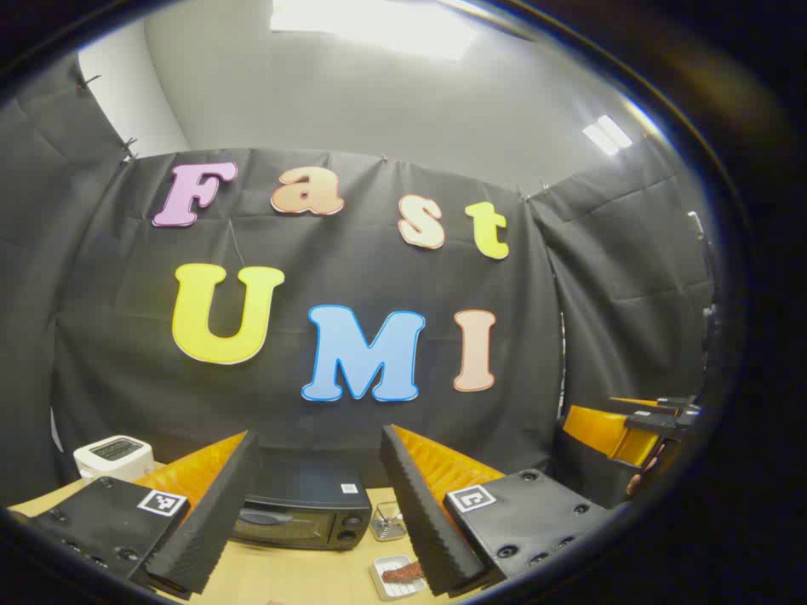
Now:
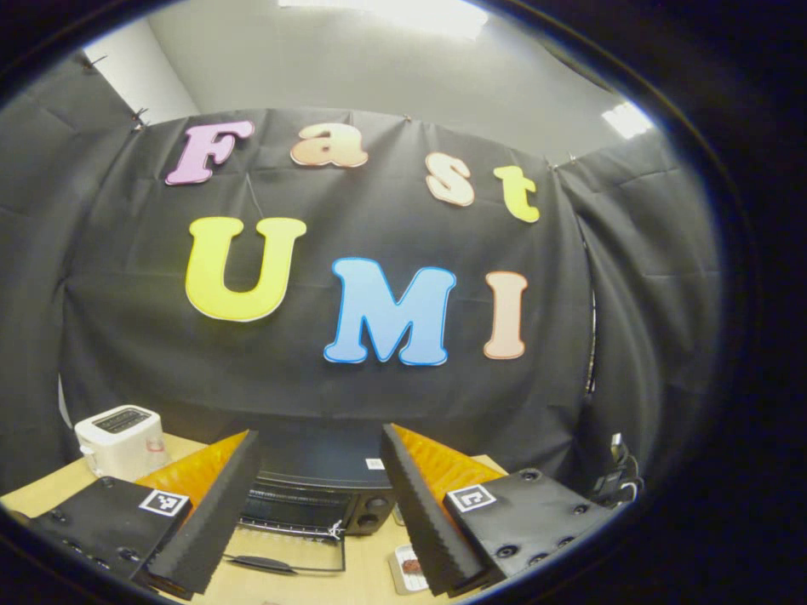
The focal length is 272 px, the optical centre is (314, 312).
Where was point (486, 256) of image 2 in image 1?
[455, 296]
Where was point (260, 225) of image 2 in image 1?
[242, 274]
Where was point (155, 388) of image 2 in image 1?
[145, 422]
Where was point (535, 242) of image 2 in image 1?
[504, 277]
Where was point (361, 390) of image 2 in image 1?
[338, 424]
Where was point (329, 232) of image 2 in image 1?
[305, 280]
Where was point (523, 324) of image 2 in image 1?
[492, 358]
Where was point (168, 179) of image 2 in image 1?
[155, 221]
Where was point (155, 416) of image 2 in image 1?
[147, 446]
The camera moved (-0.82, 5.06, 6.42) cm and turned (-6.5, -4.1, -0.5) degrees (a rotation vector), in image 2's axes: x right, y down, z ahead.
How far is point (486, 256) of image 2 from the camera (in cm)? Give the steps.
In image 1: (455, 296)
Lens distortion: too large to triangulate
Depth by eye ≈ 71.1 cm
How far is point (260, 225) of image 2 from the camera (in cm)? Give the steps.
In image 1: (242, 274)
Lens distortion: too large to triangulate
Depth by eye ≈ 72.7 cm
